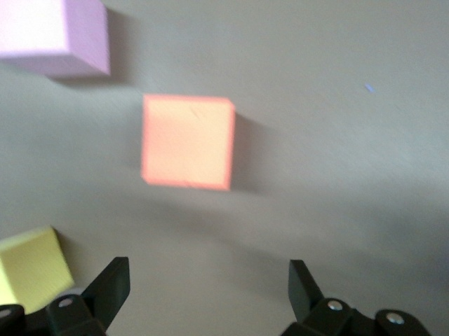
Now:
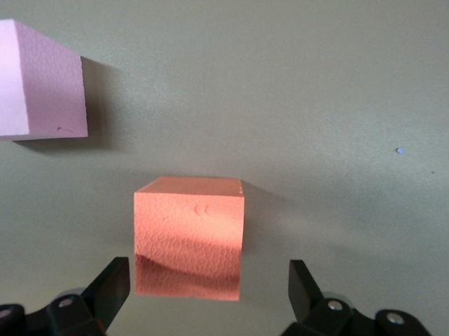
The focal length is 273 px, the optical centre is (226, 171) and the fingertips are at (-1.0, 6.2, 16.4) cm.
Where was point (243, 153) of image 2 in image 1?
[237, 87]
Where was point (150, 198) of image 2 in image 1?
[159, 103]
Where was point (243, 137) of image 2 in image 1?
[237, 74]
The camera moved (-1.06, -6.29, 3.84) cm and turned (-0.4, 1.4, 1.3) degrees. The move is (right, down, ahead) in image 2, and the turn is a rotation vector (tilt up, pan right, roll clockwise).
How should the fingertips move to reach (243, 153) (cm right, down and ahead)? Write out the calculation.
In image 1: (237, 87)
Lens distortion: small
With the camera's turn undone = (237, 87) rotated by (0.4, -1.4, -1.3) degrees = (228, 85)
Shift in y = 85 − 153 = -68 px
Pixels from centre = 85 − 171 = -86 px
Depth = (focal length × move down − pixels from centre × move ahead) / shift = (273 × (-6.29) − (-86) × 3.84) / (-68) = (-1717.17 − (-330.24)) / (-68) = -1386.93 / (-68) = 20.4 cm
Right of the camera = (x − centre x) × depth / focal length = (243 − 226) × 20.4 / 273 = 1.3 cm
Down from the camera = (y − centre y) × depth / focal length = (153 − 171) × 20.4 / 273 = -1.3 cm
Offset = (right, down, depth) − fingertips = (1.3, -1.3, 20.4) − (-1.0, 6.2, 16.4) = (2.3, -7.5, 4.0) cm
Is that point where the fingertips would close? no
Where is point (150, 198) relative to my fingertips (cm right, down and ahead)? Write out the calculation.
In image 1: (159, 103)
Lens distortion: small
With the camera's turn undone = (159, 103) rotated by (0.4, -1.4, -1.3) degrees = (150, 102)
Shift in y = 102 − 198 = -96 px
Pixels from centre = 102 − 171 = -69 px
Depth = (focal length × move down − pixels from centre × move ahead) / shift = (273 × (-6.29) − (-69) × 3.84) / (-96) = (-1717.17 − (-264.96)) / (-96) = -1452.21 / (-96) = 15.1 cm
Right of the camera = (x − centre x) × depth / focal length = (150 − 226) × 15.1 / 273 = -4.2 cm
Down from the camera = (y − centre y) × depth / focal length = (198 − 171) × 15.1 / 273 = 1.5 cm
Offset = (right, down, depth) − fingertips = (-4.2, 1.5, 15.1) − (-1.0, 6.2, 16.4) = (-3.2, -4.7, -1.3) cm
Is that point where the fingertips would close? no
